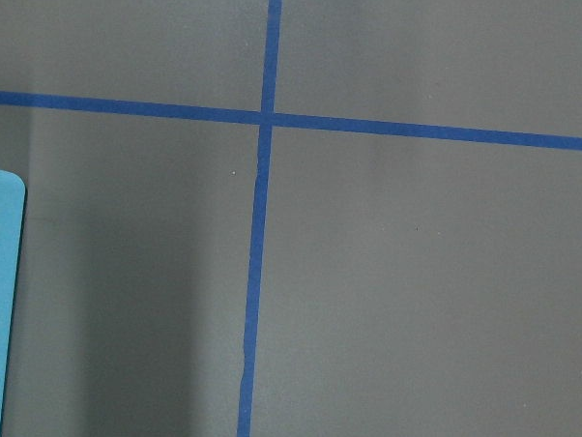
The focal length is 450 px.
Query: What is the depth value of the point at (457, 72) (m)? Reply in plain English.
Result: From where the picture was taken, the point at (457, 72) is about 0.358 metres away.
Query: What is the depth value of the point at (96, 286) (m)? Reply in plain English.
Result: From where the picture was taken, the point at (96, 286) is about 0.345 metres away.
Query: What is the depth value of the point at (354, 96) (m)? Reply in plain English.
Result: From where the picture was taken, the point at (354, 96) is about 0.354 metres away.
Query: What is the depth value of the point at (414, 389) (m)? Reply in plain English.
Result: From where the picture was taken, the point at (414, 389) is about 0.361 metres away.
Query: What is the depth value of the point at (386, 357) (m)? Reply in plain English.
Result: From where the picture was taken, the point at (386, 357) is about 0.360 metres away.
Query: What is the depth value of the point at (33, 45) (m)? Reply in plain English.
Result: From where the picture was taken, the point at (33, 45) is about 0.338 metres away.
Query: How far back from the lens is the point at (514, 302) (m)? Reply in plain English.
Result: Looking through the camera, the point at (514, 302) is about 0.365 metres away.
